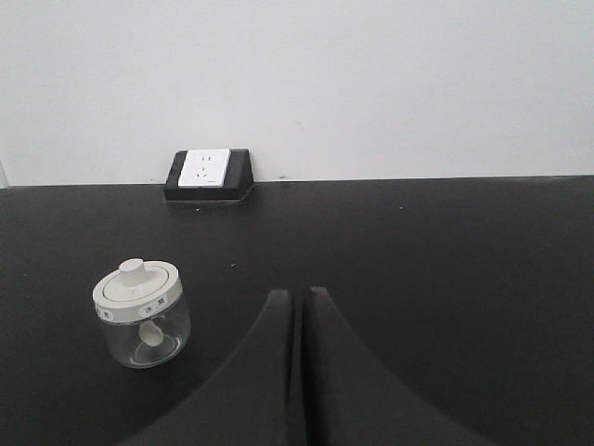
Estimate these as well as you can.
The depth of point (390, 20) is 73.3 cm.
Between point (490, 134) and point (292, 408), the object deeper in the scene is point (490, 134).
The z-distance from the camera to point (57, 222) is 79.7 cm.
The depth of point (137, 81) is 85.8 cm.
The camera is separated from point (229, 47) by 79.8 cm.
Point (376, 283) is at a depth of 54.5 cm.
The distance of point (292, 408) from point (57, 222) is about 59.7 cm.
